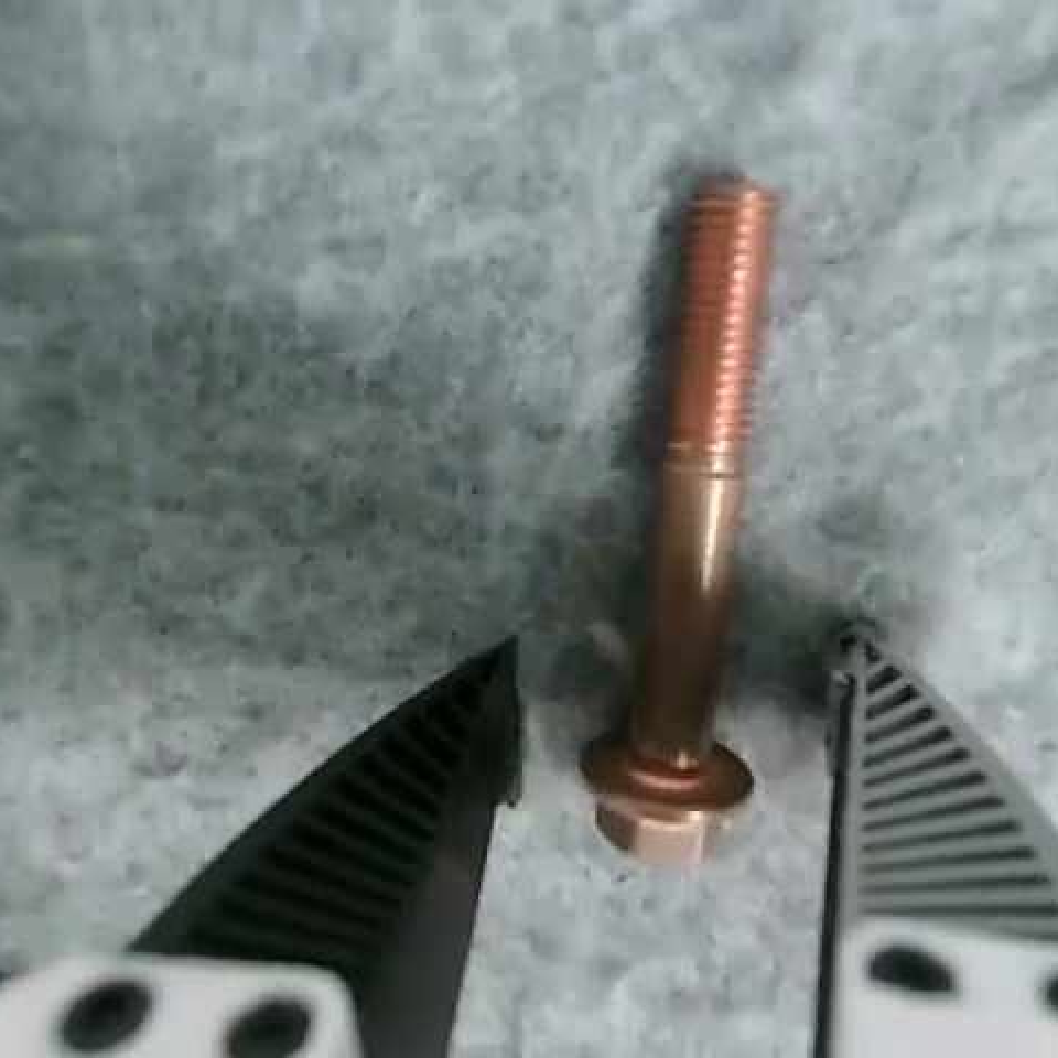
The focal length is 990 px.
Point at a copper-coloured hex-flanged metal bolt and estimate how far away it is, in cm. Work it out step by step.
Position in the image: (666, 783)
Edge pixels: (664, 862), (688, 223)
Size in the image = √((688 - 664)² + (862 - 223)²) = 639 px
Actual size ≈ 7.6 cm
Depth = focal length × actual size / size in the image = 990 × 7.6 / 639 = 11.8 cm
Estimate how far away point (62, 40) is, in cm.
11.5
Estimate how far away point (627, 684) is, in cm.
13.2
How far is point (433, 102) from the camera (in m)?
0.11
